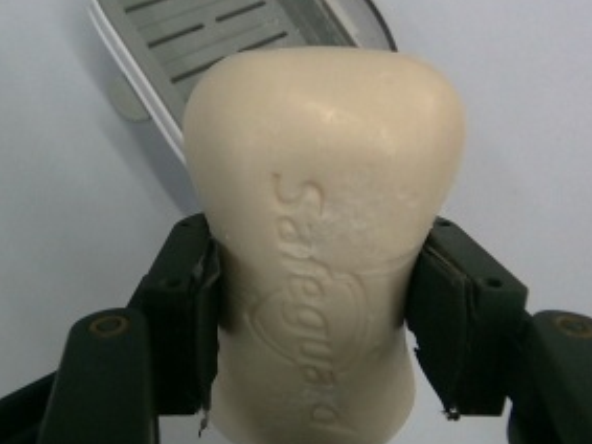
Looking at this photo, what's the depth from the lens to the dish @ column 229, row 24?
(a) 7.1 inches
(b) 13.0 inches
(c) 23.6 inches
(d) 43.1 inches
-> (a)
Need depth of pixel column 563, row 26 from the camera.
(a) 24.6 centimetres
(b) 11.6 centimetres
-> (a)
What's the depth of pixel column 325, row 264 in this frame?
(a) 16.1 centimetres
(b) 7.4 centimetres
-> (b)
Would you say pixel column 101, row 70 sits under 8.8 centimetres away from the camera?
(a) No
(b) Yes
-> (a)
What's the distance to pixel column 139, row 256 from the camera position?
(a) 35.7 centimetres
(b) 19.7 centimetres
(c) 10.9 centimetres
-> (b)
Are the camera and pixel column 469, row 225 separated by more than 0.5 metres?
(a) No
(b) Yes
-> (a)
